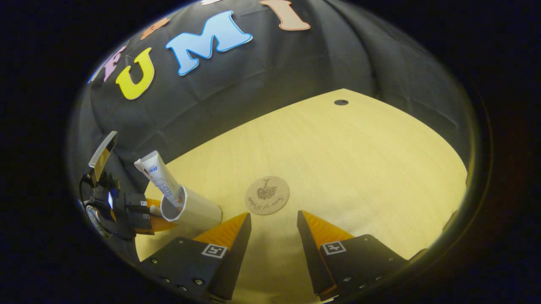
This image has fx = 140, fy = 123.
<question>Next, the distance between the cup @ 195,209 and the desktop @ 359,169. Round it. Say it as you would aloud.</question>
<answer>Thirty-one centimetres.</answer>
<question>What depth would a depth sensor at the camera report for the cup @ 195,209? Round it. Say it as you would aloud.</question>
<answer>Twenty centimetres.</answer>
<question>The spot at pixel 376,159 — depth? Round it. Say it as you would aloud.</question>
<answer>Twenty-two centimetres.</answer>
